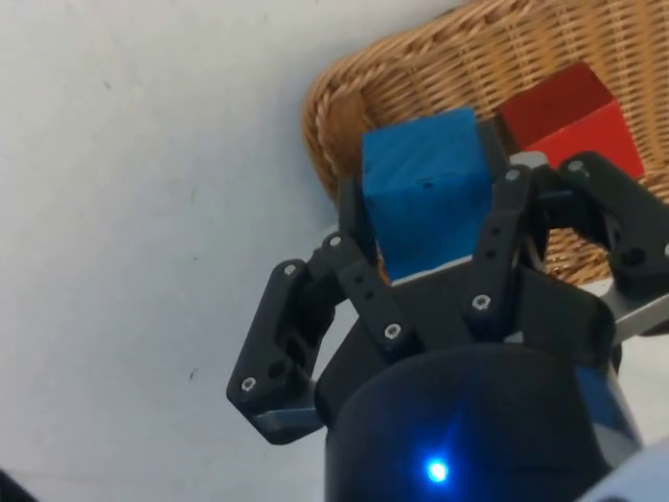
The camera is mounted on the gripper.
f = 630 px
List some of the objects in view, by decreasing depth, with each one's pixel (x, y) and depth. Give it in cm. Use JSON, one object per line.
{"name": "wicker basket", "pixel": [479, 54], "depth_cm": 34.3}
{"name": "red cube", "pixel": [571, 112], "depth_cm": 31.9}

